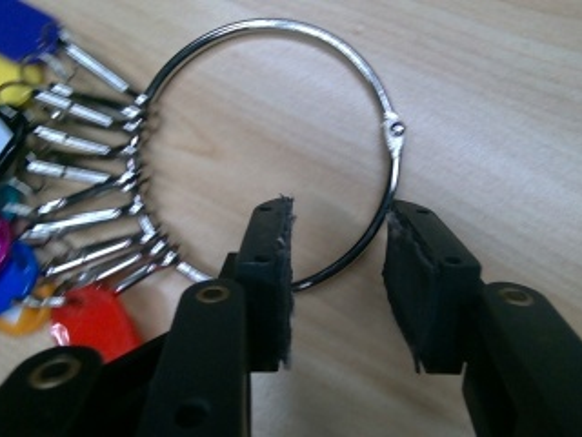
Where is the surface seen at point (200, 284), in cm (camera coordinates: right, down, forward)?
(-1.6, 1.2, 7.3)

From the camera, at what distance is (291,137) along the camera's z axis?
0.419 ft

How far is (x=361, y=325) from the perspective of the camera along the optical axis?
118 mm

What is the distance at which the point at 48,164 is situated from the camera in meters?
0.130

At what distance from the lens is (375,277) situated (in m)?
0.119

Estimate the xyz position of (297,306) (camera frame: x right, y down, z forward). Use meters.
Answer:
(0.002, 0.027, 0.121)

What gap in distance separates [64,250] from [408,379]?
0.115 meters

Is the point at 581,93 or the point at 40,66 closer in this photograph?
the point at 581,93

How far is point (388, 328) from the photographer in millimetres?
117

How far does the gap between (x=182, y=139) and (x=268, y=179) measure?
0.032 metres

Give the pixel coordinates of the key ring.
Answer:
[286, 148]

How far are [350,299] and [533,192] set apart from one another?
0.211 feet

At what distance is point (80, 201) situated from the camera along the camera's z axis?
0.130m

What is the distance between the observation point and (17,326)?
0.127m

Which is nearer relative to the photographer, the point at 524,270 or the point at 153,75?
the point at 524,270

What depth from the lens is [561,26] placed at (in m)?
0.121

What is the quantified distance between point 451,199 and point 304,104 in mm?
55
